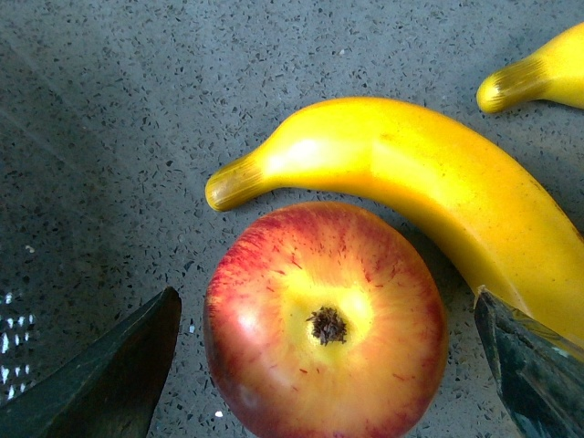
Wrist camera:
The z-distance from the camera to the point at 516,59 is 18.3 centimeters.
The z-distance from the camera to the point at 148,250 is 14.8 centimeters.
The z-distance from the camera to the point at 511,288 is 11.8 centimeters.
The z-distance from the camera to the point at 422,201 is 12.8 centimeters.
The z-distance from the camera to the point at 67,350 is 13.7 centimeters.
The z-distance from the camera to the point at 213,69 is 17.3 centimeters.
